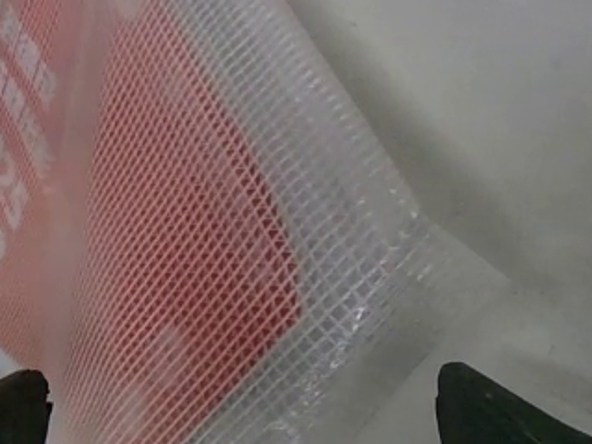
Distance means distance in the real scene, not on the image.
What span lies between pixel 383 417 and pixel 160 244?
7.9 centimetres

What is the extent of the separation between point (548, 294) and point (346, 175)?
0.175 feet

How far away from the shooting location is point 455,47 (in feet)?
0.590

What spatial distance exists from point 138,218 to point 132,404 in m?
0.055

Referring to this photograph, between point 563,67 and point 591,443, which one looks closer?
point 591,443

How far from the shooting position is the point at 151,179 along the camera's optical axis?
21.2cm

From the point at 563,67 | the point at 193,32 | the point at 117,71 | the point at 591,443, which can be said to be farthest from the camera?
the point at 117,71

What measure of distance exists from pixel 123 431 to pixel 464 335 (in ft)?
0.348

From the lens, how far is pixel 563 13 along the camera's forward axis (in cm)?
16.3

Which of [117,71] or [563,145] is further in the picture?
[117,71]

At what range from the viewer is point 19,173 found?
0.281m

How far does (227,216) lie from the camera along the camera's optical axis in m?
0.190

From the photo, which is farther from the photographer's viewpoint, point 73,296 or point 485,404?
point 73,296

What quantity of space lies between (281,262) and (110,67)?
9.5 cm

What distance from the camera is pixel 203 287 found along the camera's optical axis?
0.641 ft

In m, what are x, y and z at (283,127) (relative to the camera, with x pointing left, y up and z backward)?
(0.003, 0.023, -0.180)

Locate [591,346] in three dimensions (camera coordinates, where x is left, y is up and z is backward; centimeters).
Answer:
(-6.5, -2.8, -16.2)

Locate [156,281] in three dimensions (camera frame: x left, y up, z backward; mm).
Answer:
(40, -17, -209)

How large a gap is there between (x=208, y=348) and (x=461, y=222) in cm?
7.3

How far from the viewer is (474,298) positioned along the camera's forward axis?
0.177m

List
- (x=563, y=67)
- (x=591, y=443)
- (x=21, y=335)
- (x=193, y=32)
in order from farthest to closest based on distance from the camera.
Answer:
1. (x=21, y=335)
2. (x=193, y=32)
3. (x=563, y=67)
4. (x=591, y=443)

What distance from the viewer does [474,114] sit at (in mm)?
177

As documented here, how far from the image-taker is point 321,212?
0.169 meters
